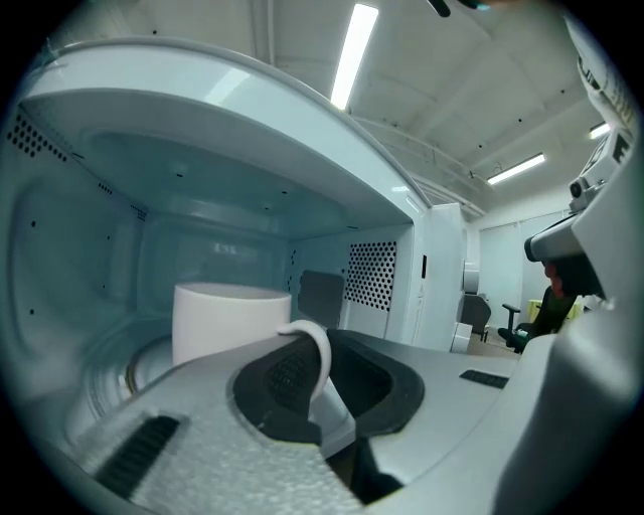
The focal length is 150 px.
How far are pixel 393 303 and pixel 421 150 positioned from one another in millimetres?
3587

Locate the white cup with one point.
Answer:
(226, 323)

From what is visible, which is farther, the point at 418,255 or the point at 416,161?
the point at 416,161

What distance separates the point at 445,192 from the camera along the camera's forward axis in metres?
2.385

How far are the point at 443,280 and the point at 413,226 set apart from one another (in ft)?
0.228

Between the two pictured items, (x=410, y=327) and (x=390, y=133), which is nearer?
(x=410, y=327)

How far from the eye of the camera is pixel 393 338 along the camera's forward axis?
0.398 feet

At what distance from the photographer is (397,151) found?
7.770 ft

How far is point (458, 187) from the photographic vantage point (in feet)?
9.210

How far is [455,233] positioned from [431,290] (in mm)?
66

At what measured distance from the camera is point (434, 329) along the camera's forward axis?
131 mm

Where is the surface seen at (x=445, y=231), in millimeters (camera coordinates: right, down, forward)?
(130, -26, 135)

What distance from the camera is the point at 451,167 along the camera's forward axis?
2.468 metres

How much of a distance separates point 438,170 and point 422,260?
393.5cm

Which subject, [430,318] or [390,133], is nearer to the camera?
[430,318]

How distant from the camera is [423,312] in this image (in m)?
0.135

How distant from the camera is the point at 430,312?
13.4 centimetres

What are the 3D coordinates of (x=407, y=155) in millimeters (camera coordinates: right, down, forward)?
(1634, -1956, 2412)
